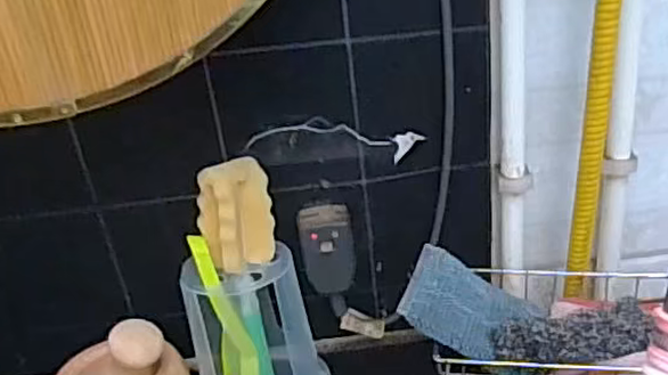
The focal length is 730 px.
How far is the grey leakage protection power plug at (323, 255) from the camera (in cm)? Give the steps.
Opposite edges: (321, 203), (334, 295)
Real size ≈ 7.8 cm
Size in the image = √((334 − 321)² + (295 − 203)²) = 93 px
Depth = focal length × real size ÷ size in the image = 730 × 7.8 ÷ 93 = 61.2 cm
